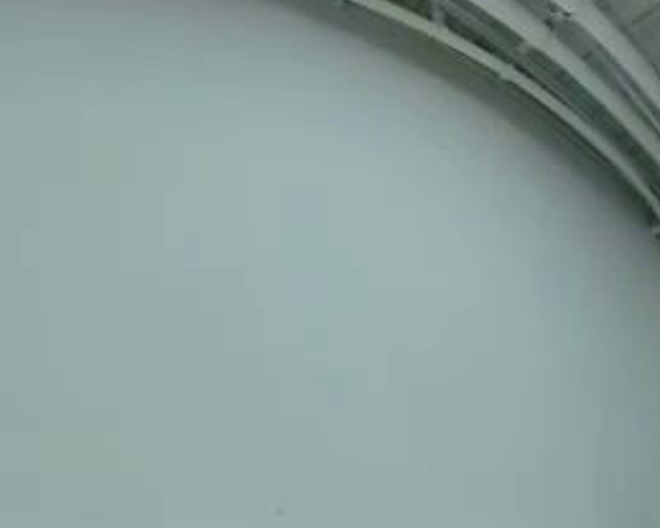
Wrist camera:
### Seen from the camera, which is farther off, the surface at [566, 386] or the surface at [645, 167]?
The surface at [645, 167] is the farther one.

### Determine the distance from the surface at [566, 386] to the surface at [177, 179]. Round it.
About 1.34 m, straight-line.

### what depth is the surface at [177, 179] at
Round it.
Its depth is about 0.88 m.

